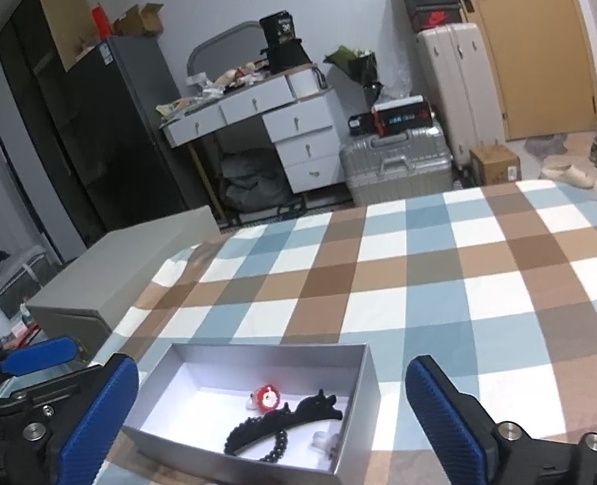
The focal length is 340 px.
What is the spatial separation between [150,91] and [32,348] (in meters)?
2.110

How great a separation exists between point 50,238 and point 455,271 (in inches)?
134.24

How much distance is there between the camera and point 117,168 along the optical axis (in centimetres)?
204.3

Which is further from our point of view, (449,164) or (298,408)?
(449,164)

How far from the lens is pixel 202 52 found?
1901mm

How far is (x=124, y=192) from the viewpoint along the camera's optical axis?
7.044 ft

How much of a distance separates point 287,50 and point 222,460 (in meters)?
1.730

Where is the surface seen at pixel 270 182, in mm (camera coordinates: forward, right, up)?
(1998, -164, 352)

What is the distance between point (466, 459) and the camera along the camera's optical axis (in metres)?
0.064

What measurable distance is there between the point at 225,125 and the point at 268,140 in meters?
0.436

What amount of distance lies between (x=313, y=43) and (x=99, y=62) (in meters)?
1.299

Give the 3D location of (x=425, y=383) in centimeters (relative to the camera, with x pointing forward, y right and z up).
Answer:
(9.4, 4.0, -4.2)

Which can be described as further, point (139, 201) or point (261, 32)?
point (139, 201)

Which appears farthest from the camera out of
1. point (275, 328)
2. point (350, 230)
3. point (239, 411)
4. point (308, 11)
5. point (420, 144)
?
point (308, 11)

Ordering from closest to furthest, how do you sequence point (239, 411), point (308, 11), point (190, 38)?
point (239, 411) → point (308, 11) → point (190, 38)

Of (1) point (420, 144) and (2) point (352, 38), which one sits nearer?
(1) point (420, 144)

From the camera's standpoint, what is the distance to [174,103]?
6.479ft

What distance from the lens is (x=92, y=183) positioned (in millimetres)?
2205

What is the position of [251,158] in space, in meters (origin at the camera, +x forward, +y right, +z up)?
(2.045, -0.283, 0.513)

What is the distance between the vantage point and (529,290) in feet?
0.908

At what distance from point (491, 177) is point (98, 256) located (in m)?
1.388

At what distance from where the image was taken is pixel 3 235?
238.3 cm

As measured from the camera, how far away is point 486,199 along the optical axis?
0.451 meters
